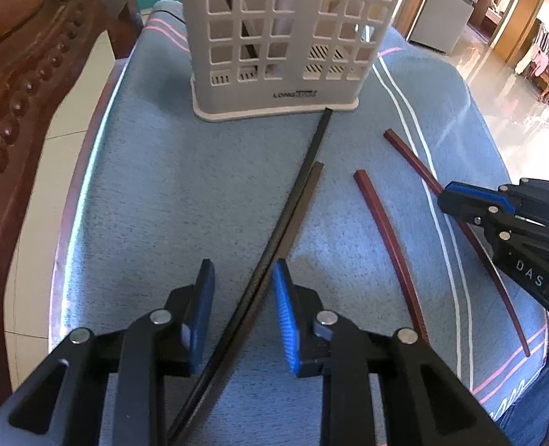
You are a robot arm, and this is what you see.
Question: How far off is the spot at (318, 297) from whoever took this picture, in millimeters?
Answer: 101 millimeters.

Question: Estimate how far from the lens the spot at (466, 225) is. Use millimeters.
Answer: 168 millimeters.

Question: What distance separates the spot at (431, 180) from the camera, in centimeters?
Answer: 18.1 centimeters.

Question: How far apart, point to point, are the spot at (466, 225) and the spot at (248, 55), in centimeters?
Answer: 19.5 centimeters.

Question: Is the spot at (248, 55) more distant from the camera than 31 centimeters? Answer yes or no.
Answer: No.

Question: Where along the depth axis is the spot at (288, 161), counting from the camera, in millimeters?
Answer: 169 millimeters.

